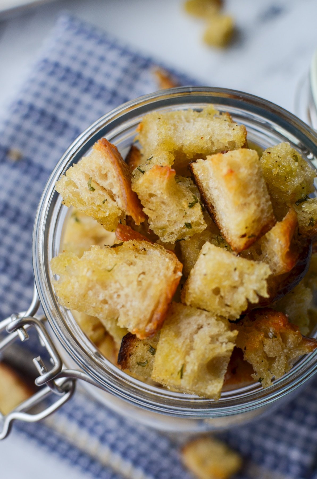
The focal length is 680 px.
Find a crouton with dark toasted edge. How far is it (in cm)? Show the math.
Location: (120, 284)
Edge pixels: (52, 280), (175, 289)
Size in pixels = √((175 − 52)² + (289 − 280)²) = 123 px
Real size ≈ 3.9 cm
Distance = focal length × real size / size in pixels = 680 × 3.9 / 123 = 21.6 cm
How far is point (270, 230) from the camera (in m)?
0.213
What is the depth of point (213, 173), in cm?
21.8
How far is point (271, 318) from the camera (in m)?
0.225
